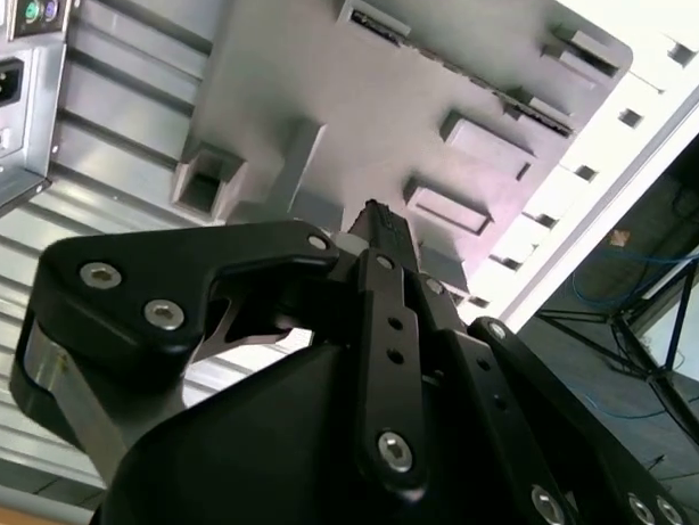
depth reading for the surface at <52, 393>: 8.0 cm.
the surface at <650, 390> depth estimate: 156.2 cm.
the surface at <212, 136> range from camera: 28.1 cm.
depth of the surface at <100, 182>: 30.7 cm.
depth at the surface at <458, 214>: 29.3 cm.
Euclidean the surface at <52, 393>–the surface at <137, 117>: 24.6 cm.
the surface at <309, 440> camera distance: 6.9 cm.
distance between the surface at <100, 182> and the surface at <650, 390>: 182.0 cm.
